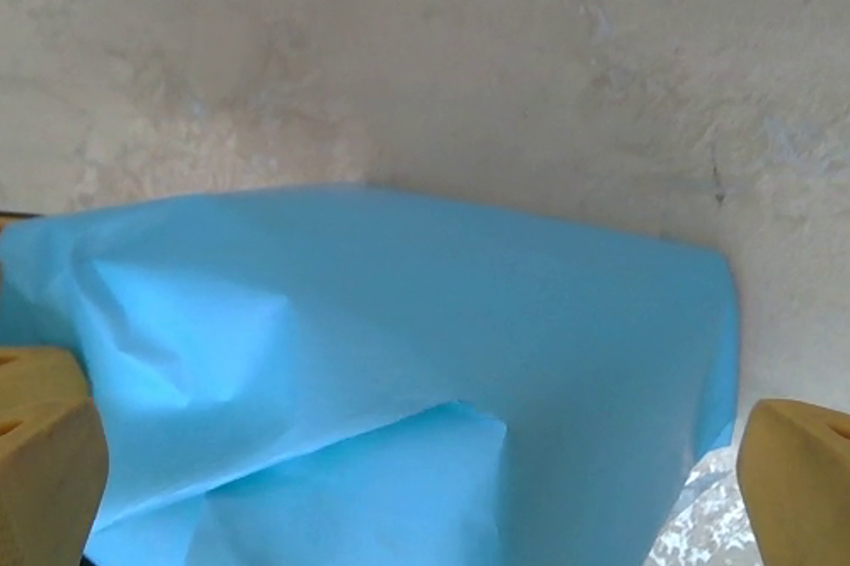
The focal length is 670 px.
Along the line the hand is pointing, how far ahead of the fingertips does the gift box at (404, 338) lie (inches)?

1.0 inches

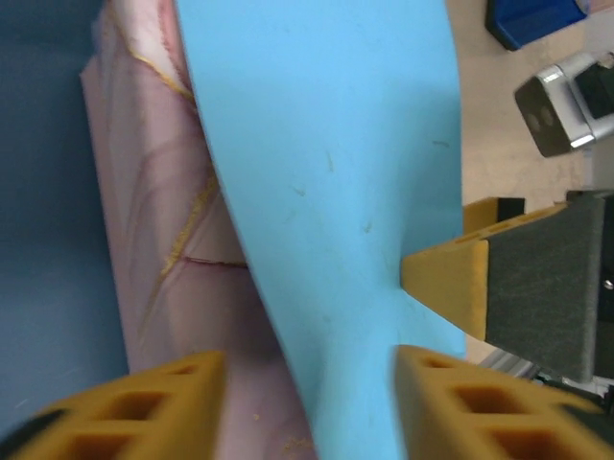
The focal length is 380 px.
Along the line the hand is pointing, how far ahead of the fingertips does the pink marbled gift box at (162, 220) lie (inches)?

0.7 inches

